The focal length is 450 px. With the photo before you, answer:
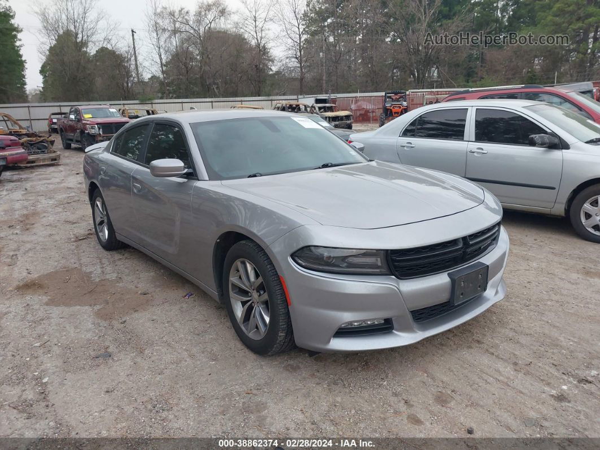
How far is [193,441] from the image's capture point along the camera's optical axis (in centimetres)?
229

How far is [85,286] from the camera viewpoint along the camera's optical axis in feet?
14.6

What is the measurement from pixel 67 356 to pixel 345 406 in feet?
6.51

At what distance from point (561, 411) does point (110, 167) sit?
4554 millimetres

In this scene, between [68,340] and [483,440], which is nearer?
[483,440]

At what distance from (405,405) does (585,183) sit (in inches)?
163

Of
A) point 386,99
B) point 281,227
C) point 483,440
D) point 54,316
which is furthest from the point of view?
point 386,99

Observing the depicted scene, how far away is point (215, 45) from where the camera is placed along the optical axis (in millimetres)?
47877

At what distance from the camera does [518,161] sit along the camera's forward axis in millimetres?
5586

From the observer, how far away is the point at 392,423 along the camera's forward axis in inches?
93.6

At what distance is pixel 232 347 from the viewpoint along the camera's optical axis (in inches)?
126

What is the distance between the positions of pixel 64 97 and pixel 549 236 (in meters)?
47.5

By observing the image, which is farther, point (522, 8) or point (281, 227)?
point (522, 8)

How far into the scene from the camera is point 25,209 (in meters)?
8.14

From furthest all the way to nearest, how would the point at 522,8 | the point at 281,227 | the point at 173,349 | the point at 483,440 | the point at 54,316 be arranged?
the point at 522,8 > the point at 54,316 > the point at 173,349 > the point at 281,227 > the point at 483,440

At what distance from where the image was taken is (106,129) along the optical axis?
54.8 ft

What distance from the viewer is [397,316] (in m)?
2.54

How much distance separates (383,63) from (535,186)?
4763cm

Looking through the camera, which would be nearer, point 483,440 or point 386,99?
point 483,440

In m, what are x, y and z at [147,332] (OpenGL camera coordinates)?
(-1.18, -0.83, -3.47)

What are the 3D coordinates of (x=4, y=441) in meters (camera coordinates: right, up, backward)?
(-1.52, -1.12, -2.32)

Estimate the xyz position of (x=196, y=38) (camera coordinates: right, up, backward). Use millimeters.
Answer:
(-10986, 19756, -47627)

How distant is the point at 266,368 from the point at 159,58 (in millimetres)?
51047
